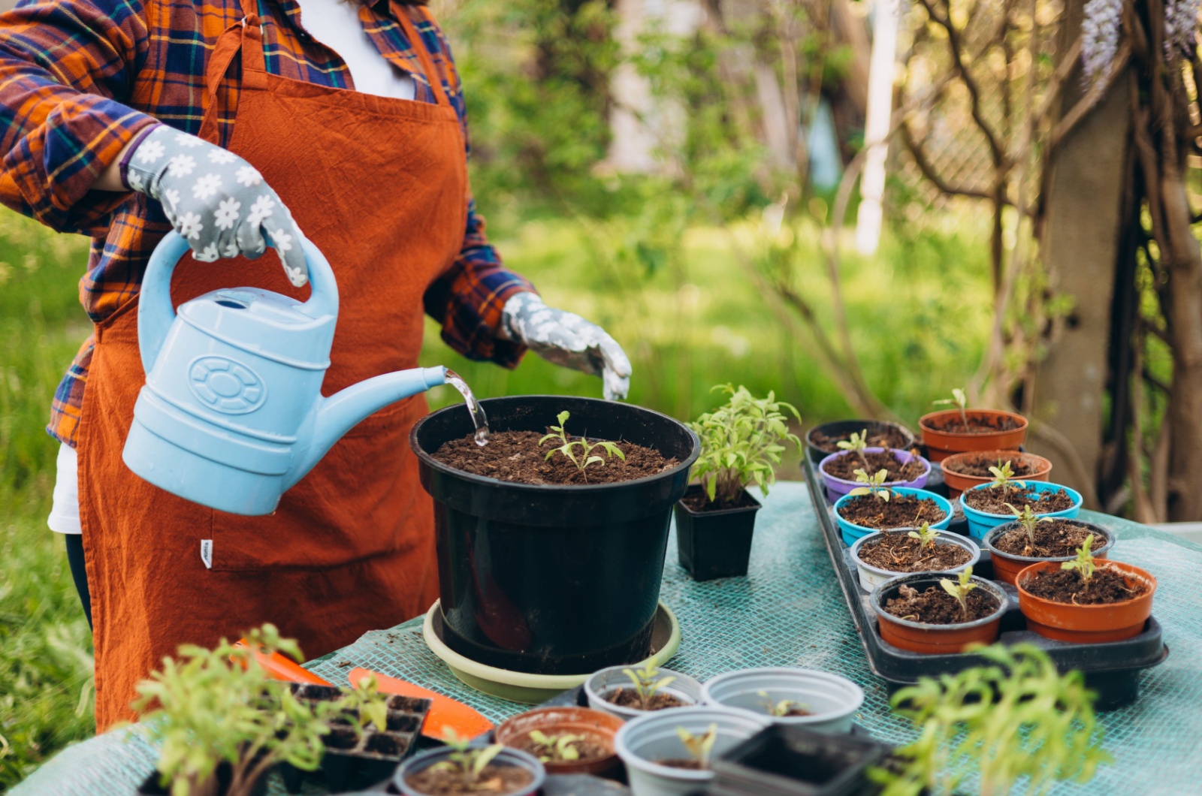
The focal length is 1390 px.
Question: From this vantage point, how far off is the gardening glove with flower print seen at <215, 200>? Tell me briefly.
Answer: Looks like 42.4 inches.

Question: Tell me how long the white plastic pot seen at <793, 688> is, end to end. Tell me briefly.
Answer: Estimated 4.6 inches.

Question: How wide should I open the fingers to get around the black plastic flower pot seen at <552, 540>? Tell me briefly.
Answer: Somewhere near 9.0 inches.

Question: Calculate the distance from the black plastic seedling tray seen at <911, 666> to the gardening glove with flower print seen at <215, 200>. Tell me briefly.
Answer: Somewhere around 25.7 inches.

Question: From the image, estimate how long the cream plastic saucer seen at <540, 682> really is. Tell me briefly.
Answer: 7.5 inches, roughly.

